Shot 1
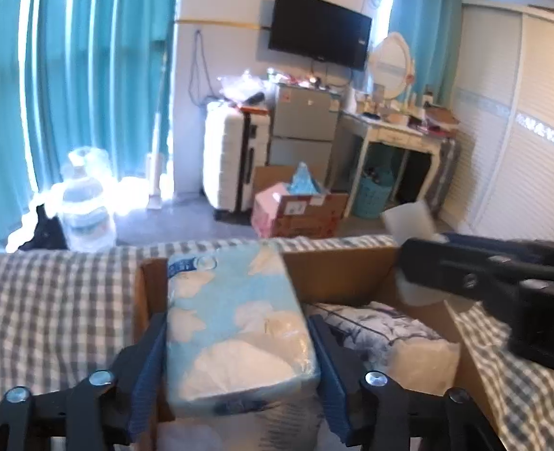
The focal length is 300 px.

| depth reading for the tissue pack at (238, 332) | 0.1 meters |
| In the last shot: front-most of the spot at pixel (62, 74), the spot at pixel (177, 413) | The spot at pixel (177, 413) |
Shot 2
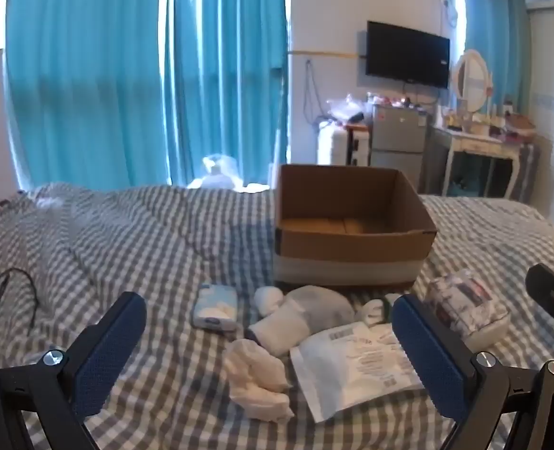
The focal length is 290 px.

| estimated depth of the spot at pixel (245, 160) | 2.3 meters |
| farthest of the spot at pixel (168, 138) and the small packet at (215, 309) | The spot at pixel (168, 138) |
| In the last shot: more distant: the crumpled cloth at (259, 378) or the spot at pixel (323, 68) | The spot at pixel (323, 68) |
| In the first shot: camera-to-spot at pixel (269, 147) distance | 1.6 meters |
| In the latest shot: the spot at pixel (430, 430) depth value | 0.2 meters |
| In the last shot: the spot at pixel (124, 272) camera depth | 0.4 meters |
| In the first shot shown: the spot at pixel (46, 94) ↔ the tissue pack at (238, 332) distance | 2.0 meters |
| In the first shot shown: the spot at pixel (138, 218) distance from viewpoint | 1.6 meters |
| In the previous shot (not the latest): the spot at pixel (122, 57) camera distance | 1.4 meters |
